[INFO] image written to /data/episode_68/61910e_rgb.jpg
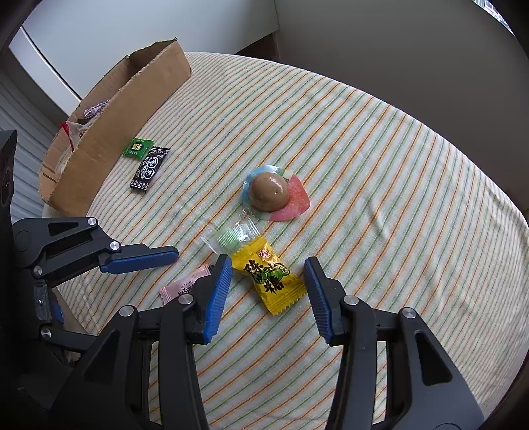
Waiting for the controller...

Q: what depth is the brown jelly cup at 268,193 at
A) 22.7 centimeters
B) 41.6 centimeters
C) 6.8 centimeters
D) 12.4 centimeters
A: D
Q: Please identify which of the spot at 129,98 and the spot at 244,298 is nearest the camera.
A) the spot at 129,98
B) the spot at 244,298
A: B
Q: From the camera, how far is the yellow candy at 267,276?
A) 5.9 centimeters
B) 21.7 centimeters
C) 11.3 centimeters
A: C
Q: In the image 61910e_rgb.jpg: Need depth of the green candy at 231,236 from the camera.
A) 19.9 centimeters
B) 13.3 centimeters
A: B
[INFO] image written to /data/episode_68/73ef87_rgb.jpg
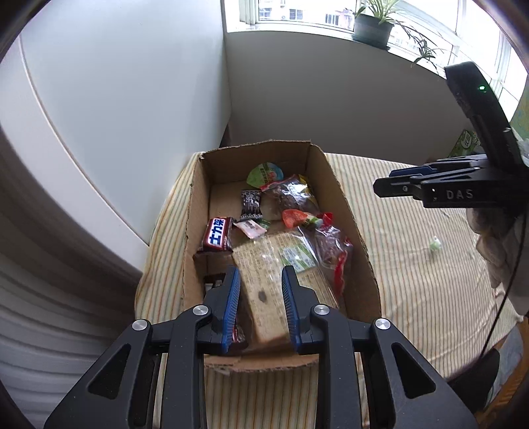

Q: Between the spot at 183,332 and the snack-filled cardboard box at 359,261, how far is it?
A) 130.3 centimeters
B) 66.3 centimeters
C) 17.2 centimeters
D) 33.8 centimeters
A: C
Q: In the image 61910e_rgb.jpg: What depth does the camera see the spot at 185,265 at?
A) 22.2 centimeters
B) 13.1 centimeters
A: B
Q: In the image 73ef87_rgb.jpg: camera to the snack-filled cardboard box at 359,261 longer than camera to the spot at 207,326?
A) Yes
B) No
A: A
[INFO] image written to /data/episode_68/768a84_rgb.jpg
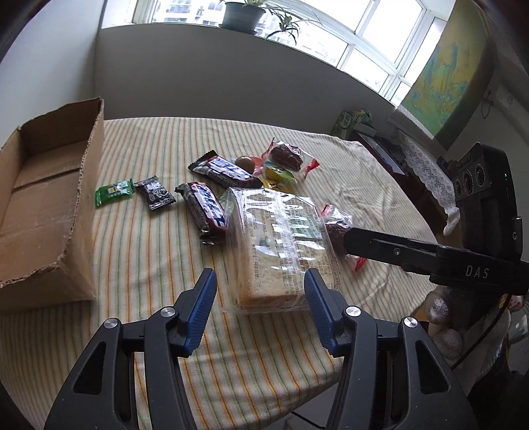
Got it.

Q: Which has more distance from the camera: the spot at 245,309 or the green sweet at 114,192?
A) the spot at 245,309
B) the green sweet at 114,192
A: B
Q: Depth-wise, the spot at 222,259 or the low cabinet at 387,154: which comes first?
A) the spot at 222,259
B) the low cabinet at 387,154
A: A
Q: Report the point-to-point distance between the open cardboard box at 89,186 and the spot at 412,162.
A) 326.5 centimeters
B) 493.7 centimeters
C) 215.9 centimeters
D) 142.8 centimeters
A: D
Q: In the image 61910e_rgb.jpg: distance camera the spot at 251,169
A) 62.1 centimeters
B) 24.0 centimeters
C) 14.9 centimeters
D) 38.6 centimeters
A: C
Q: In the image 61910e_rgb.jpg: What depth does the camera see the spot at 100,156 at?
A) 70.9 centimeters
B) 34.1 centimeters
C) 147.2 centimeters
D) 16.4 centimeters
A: D
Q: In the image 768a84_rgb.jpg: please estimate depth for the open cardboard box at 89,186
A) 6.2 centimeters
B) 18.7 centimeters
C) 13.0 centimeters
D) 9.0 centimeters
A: C
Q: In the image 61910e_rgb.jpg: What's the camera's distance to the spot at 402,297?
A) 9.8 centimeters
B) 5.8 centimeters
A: A
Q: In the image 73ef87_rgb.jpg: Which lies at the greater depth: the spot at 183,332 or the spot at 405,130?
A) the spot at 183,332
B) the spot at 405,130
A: B
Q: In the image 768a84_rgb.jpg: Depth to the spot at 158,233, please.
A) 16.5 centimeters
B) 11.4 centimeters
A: A
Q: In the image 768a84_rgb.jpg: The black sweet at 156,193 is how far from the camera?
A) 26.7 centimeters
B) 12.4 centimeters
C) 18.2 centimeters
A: C
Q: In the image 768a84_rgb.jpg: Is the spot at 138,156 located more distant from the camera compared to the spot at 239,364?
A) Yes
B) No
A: A
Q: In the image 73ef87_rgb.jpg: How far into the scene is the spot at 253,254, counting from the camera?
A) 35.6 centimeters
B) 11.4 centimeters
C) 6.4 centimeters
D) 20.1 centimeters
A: D
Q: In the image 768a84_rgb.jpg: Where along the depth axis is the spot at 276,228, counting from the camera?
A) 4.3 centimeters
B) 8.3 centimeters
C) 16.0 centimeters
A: C
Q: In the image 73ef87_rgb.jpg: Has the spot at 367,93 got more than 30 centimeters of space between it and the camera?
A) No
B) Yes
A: B
